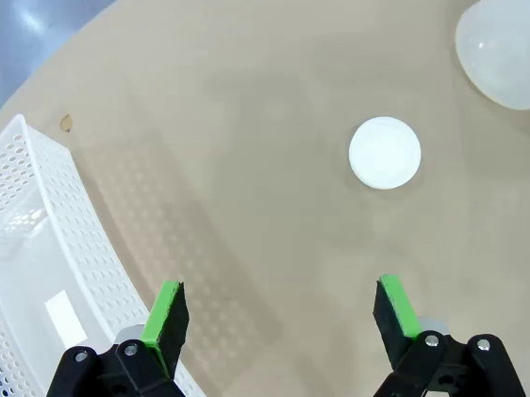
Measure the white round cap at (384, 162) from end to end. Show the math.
Physical size ≈ 5.3 cm
Opposite edges: (384, 117), (384, 189)
Size in pixels = 189 - 117 = 72 px
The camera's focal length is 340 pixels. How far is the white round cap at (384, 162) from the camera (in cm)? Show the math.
Depth = focal length * physical size / size in pixels = 340 * 5.3 / 72 = 25.0 cm
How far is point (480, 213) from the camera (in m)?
0.24
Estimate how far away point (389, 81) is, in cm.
25.6
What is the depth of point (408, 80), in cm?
25.4
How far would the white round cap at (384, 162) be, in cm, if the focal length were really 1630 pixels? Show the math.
Depth = focal length * physical size / size in pixels = 1630 * 5.3 / 72 = 120.0 cm
